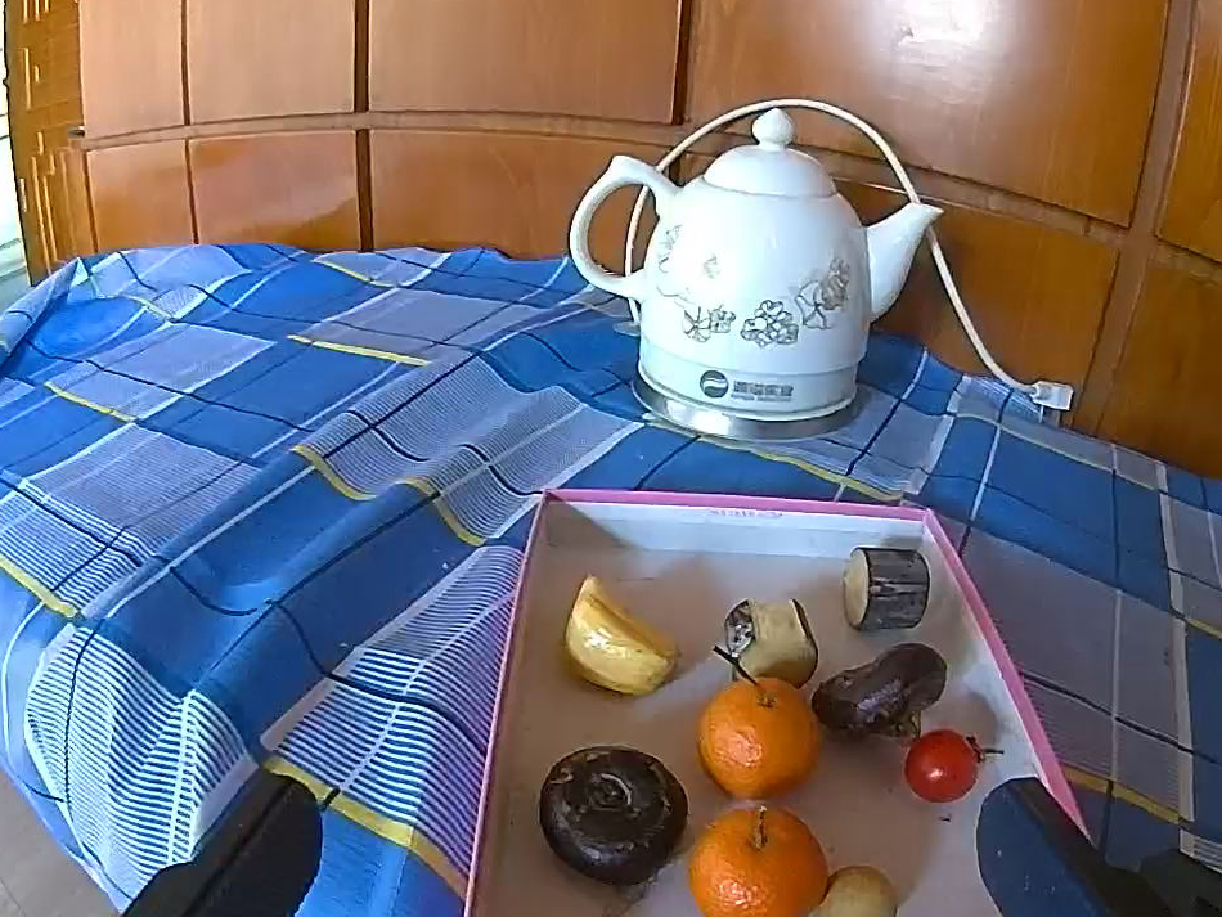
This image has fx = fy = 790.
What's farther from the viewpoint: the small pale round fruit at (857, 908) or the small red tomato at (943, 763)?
The small red tomato
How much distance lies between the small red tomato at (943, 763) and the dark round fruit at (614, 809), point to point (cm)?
11.4 cm
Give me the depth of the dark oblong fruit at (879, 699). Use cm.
25.5 cm
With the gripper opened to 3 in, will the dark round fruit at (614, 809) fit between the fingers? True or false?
True
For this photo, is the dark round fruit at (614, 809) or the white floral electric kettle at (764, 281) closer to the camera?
The dark round fruit
